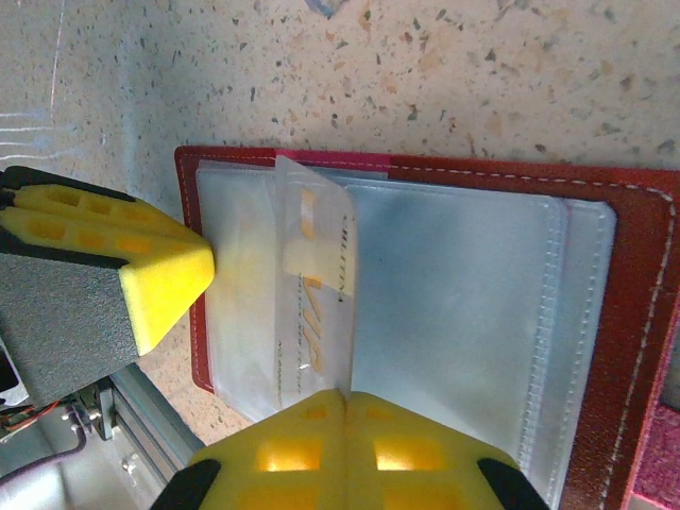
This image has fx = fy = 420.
From where the camera stands, is the card holder at (638, 319) or the pale credit card at (313, 298) closer? Answer in a sentence.
Answer:
The card holder is nearer the lens.
Depth to pixel (366, 296), please. Answer in a sentence.
Answer:
It's roughly 10.8 cm from the lens.
depth of pixel (133, 371)
Answer in a sentence.
Answer:
That's 28.8 cm.
How distant is the pale credit card at (313, 298) from the card holder at (638, 319)? Tell me briefly.
Answer:
Somewhere around 6.9 cm.
